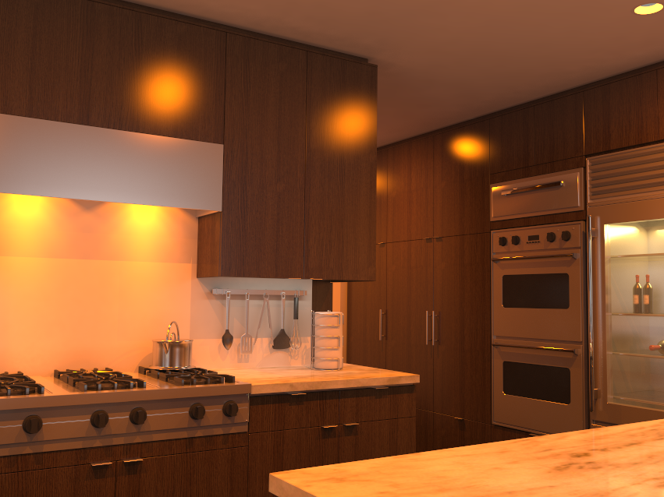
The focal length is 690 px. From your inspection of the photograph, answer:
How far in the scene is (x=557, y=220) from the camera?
426 cm

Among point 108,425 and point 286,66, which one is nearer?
point 108,425

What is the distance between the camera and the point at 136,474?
8.62 feet

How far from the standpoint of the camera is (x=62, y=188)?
9.40ft

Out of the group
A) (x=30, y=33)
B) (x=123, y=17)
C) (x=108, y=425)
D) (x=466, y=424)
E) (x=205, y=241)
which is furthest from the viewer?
(x=466, y=424)

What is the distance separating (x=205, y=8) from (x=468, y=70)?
1574 millimetres

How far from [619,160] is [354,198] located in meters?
1.56

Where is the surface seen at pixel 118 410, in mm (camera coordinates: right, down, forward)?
(-798, 604, 2590)

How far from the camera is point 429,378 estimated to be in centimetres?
521

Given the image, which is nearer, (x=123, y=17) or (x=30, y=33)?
(x=30, y=33)

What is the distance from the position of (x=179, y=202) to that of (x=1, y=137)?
763 mm

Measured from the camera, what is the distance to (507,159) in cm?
464

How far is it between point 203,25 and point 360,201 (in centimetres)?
117

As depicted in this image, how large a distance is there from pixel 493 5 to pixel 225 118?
1324 millimetres

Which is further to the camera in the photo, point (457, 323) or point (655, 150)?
point (457, 323)

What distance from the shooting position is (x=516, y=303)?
4.50 meters

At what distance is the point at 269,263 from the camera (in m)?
3.35

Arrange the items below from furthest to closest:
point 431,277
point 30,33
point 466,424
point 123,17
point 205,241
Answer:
point 431,277 → point 466,424 → point 205,241 → point 123,17 → point 30,33

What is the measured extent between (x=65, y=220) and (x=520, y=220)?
2794mm

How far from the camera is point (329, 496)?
126 centimetres

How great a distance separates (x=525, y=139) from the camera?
451cm

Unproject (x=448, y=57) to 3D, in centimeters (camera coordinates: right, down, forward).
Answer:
(63, -104, 374)

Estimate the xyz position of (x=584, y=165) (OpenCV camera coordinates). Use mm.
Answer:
(1501, -495, 4108)
